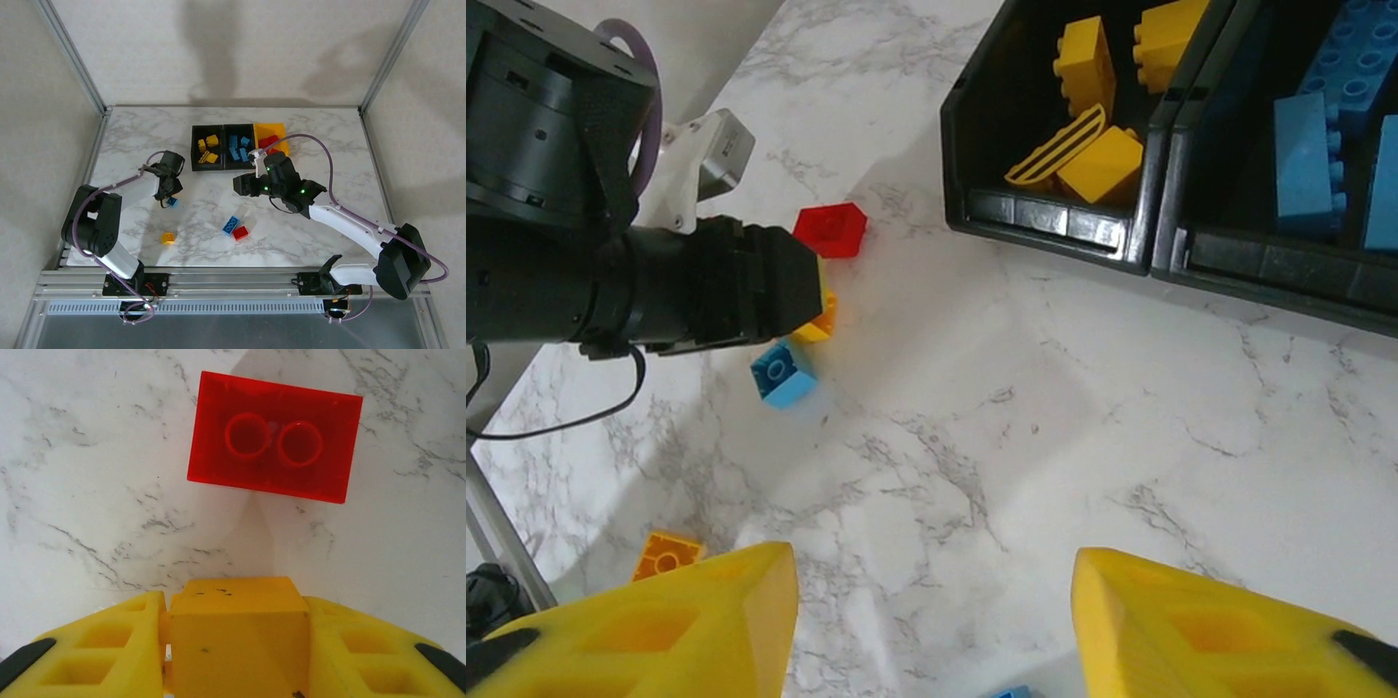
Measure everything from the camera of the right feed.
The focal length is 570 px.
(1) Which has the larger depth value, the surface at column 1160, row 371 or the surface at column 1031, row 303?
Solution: The surface at column 1031, row 303, I'd say.
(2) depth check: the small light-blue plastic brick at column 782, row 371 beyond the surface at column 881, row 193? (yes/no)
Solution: no
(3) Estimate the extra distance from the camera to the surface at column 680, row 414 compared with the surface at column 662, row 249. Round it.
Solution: That's about 16cm.
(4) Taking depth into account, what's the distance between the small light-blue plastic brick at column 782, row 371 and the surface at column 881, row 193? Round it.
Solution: Somewhere around 15cm.
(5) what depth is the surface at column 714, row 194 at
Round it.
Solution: It's roughly 29cm from the lens.
